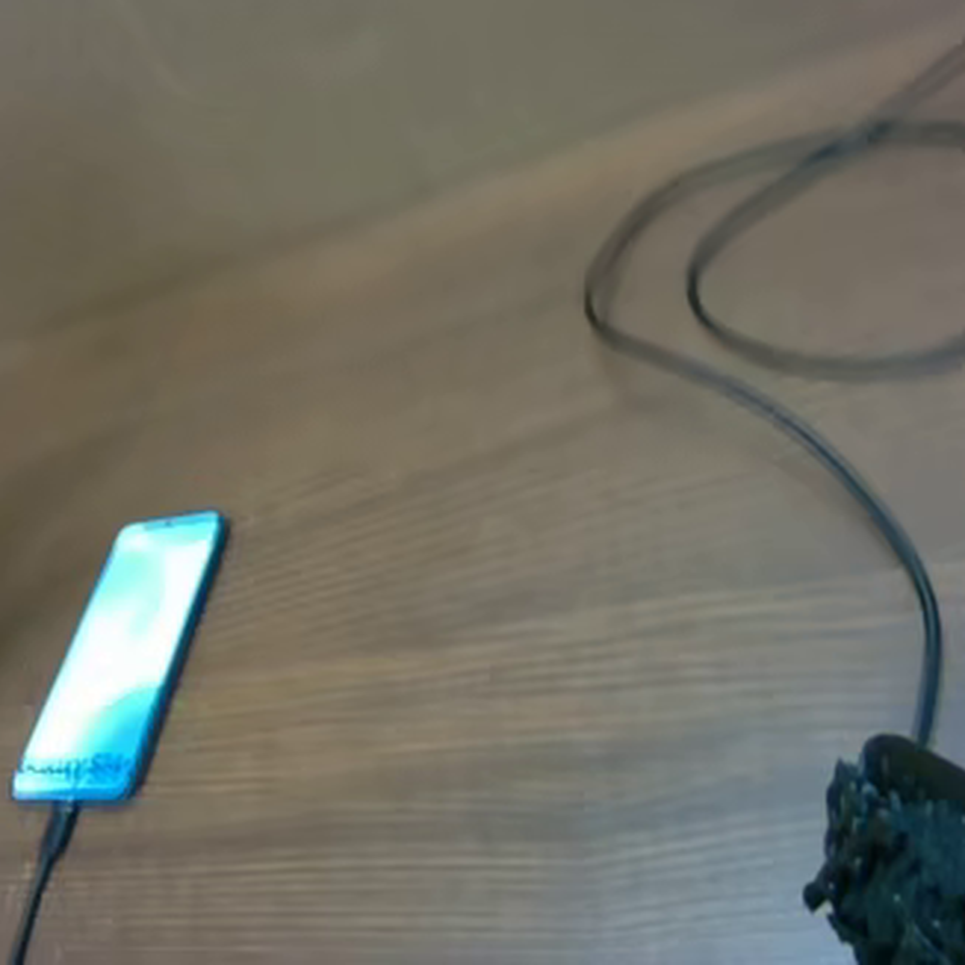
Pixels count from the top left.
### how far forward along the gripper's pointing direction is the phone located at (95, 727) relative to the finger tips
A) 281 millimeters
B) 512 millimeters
A)

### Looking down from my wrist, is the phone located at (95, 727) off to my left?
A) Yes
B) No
A)

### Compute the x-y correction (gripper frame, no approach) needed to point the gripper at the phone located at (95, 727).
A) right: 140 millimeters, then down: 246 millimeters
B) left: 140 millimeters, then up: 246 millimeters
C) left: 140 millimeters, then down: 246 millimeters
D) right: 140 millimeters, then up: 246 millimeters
C)

